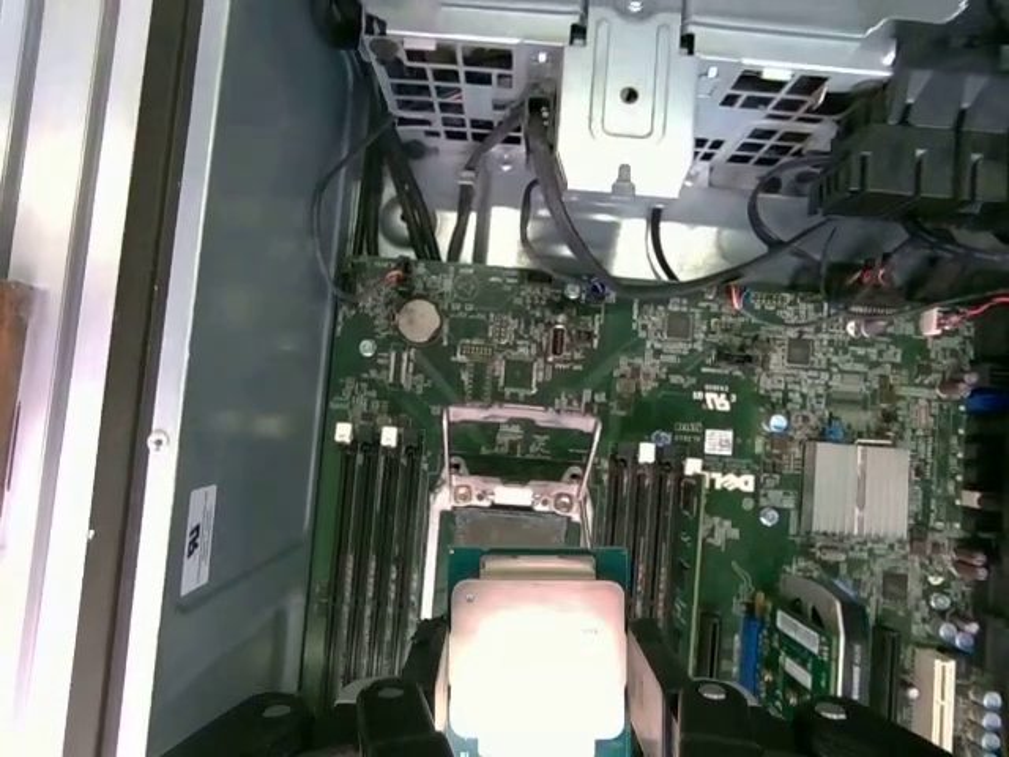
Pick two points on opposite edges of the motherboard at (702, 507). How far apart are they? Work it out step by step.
Physical size ~ 30.0 cm
Opposite edges: (322, 477), (961, 528)
Size in the image = sqrt((961 - 322)**2 + (528 - 477)**2) = 641 px
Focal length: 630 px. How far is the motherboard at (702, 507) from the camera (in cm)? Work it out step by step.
Depth = focal length * physical size / size in the image = 630 * 30.0 / 641 = 29.5 cm
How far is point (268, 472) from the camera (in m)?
0.23
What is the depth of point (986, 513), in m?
0.28
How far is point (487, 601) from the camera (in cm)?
14.9
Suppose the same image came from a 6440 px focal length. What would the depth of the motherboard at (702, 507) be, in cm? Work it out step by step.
Depth = focal length * physical size / size in the image = 6440 * 30.0 / 641 = 301.4 cm
